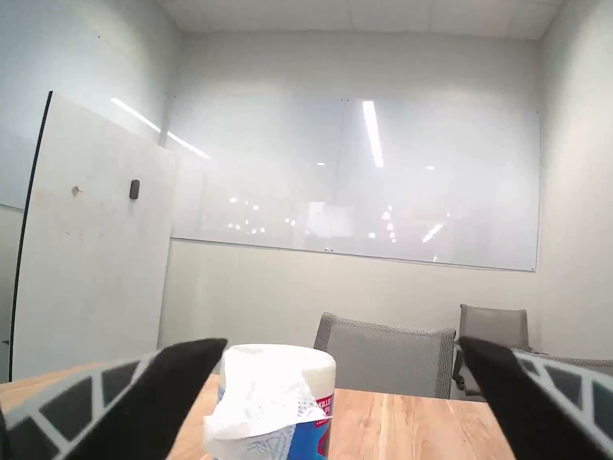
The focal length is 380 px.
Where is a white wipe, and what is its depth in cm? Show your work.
Location: (266, 397)
Edges: (221, 398), (321, 418)
Size in pixels = sqrt((321 - 221)^2 + (418 - 398)^2) = 102 px
Physical size ≈ 7.7 cm
Depth = focal length * physical size / size in pixels = 380 * 7.7 / 102 = 28.7 cm
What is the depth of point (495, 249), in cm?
273.6
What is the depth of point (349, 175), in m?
2.95
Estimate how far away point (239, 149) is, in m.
3.09
